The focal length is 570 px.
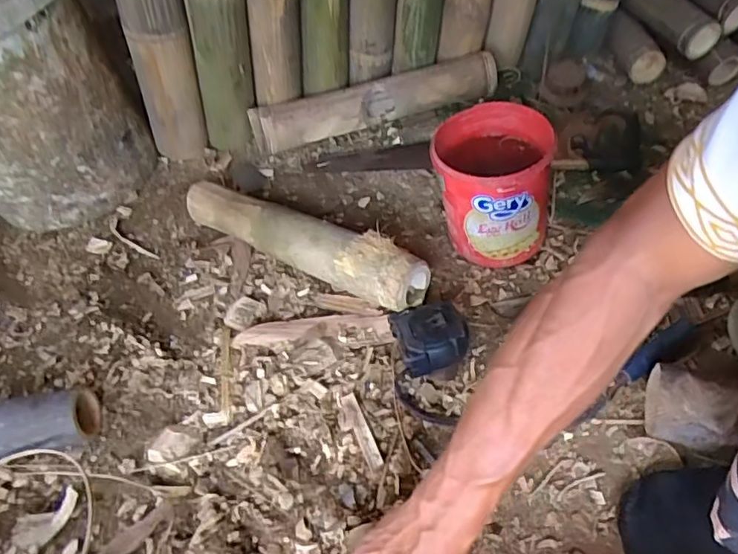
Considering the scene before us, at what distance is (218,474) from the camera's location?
2.029ft

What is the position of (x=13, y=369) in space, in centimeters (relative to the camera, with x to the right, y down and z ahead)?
(-44.0, 11.6, 75.7)

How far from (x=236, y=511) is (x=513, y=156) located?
0.527 metres

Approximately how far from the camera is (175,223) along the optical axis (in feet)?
2.831

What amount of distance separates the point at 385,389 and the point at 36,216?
580mm

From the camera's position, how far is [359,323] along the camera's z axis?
0.707 metres

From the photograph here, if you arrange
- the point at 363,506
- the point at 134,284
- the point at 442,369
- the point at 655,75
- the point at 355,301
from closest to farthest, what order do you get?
the point at 363,506, the point at 442,369, the point at 355,301, the point at 134,284, the point at 655,75

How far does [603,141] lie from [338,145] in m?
0.405

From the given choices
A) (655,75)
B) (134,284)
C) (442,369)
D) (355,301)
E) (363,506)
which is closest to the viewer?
(363,506)

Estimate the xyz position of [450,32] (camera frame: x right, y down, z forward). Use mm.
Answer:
(132, -391, 909)

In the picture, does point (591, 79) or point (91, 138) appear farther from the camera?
point (591, 79)

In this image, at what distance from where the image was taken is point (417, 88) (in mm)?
912

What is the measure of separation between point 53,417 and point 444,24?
0.755m

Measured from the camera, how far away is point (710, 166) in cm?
28.9

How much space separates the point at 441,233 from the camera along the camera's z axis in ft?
2.567

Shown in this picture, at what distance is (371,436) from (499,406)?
0.827 ft

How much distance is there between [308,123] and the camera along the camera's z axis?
88.4 cm

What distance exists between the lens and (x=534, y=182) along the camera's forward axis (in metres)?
0.624

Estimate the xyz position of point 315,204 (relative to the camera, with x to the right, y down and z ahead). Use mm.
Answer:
(-76, -106, 843)

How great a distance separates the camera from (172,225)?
86.4 centimetres

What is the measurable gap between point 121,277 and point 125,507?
32.3 cm

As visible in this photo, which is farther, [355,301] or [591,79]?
[591,79]

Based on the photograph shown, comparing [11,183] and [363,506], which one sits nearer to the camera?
[363,506]
